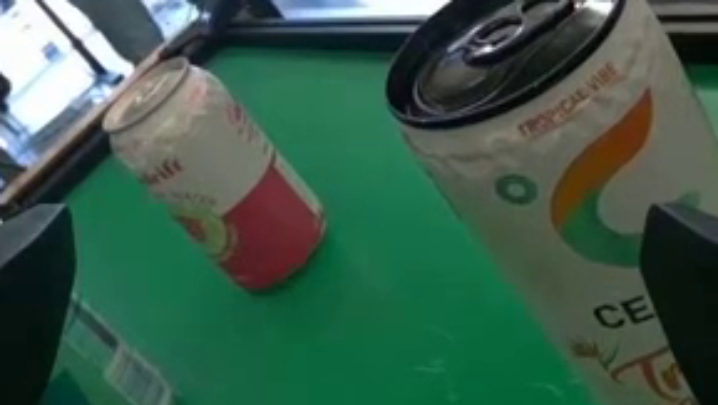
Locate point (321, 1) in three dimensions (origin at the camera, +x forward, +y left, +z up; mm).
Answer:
(3131, 151, 795)

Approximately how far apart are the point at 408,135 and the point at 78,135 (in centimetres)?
71.5

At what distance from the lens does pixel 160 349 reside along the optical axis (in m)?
0.483

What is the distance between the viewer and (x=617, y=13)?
0.152 m

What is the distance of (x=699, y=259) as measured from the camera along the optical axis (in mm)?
99

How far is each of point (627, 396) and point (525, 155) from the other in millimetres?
82

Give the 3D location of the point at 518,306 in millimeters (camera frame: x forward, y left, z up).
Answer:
(352, -66, -43)

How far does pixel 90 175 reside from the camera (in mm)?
784

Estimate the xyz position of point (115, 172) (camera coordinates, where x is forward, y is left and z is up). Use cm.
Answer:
(74.7, 22.9, 2.8)

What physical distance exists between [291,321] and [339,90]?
0.227 m

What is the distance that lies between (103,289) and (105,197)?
0.511 feet

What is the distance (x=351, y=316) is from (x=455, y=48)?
9.73 inches

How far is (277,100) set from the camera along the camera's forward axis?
2.137ft

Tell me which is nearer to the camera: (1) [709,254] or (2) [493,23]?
(1) [709,254]

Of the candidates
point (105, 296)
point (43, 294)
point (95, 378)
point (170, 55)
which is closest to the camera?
point (43, 294)

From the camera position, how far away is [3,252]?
0.086 metres

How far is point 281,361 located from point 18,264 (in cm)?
33.3

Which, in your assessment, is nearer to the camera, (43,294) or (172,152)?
(43,294)

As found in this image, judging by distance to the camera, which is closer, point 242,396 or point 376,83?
point 242,396

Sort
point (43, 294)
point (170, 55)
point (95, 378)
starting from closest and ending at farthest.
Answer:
point (43, 294) < point (95, 378) < point (170, 55)

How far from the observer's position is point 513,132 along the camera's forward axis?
0.155 m

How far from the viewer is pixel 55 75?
11.755 ft

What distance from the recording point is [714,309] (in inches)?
3.84
